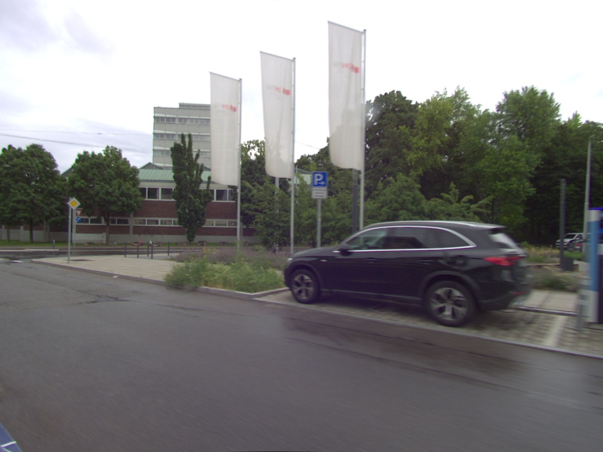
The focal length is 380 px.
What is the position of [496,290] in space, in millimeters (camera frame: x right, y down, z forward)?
(2857, 927, 5760)

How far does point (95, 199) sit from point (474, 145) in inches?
1708

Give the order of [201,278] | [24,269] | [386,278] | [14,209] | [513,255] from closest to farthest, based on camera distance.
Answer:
[513,255] < [386,278] < [201,278] < [24,269] < [14,209]

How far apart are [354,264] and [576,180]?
4946 centimetres

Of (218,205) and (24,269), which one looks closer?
(24,269)

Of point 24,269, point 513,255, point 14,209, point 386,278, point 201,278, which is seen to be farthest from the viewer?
point 14,209

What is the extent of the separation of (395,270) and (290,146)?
29.0 ft

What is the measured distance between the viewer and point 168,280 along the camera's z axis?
10.2 m

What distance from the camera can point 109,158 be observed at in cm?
4156

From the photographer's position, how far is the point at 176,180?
4317 centimetres

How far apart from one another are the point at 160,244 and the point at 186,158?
10421 millimetres

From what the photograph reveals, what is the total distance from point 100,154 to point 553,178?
5372cm

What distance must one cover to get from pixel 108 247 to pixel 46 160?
1592 centimetres

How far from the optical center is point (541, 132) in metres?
44.2

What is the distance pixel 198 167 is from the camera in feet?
140

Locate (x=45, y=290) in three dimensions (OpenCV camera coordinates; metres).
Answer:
(-6.32, 1.54, 8.85)

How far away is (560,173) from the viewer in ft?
149

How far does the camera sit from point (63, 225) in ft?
153

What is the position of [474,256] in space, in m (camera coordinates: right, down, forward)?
(2.62, 0.45, 5.93)

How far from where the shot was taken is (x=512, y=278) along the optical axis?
5.66m

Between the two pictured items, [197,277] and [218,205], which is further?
[218,205]

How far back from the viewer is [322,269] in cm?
752

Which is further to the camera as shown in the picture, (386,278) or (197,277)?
(197,277)
